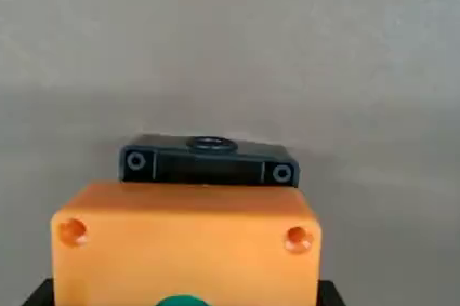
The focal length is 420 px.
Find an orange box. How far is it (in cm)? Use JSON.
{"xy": [136, 244], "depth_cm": 11.9}
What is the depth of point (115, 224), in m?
0.118
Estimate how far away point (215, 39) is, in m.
0.183
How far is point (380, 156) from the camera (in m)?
0.189
